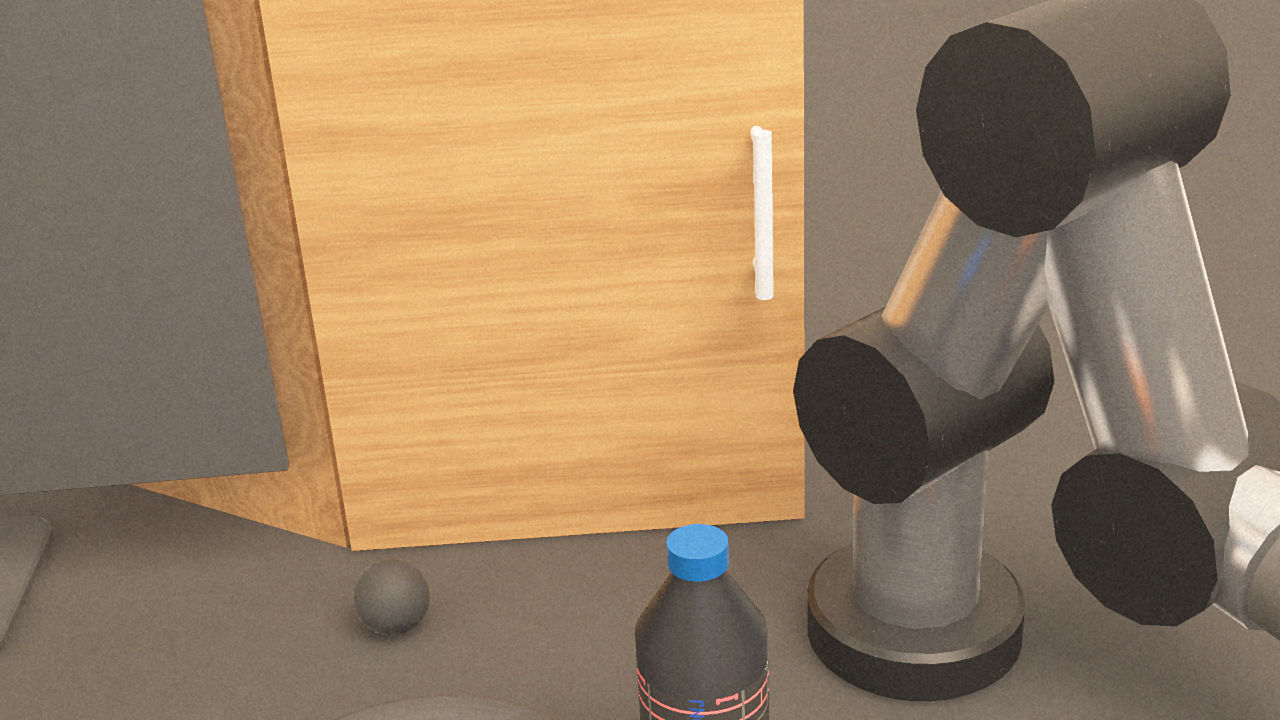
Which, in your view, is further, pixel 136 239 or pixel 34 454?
pixel 34 454

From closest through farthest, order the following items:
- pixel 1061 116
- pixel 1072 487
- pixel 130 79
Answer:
pixel 1061 116
pixel 1072 487
pixel 130 79

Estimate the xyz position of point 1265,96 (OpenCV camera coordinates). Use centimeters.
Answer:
(73.1, -30.8, 179.9)

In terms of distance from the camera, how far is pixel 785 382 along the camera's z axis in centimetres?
102.0

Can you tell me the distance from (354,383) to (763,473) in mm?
282

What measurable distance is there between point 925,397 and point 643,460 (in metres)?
0.282

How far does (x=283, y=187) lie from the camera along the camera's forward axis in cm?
94.8

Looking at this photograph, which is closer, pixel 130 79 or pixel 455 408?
pixel 130 79

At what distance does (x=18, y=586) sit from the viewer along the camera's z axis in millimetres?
1035

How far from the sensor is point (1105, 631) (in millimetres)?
950

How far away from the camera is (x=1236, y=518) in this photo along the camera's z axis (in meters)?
0.776

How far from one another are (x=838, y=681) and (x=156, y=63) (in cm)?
53.8

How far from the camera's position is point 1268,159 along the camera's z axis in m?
1.624

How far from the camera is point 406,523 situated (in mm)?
1056

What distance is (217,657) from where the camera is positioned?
972 millimetres

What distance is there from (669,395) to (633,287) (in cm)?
8.3

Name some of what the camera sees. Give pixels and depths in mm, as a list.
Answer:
- bottle [701,638]: 747 mm

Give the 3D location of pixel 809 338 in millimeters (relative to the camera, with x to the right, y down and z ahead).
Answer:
(145, -18, 1316)
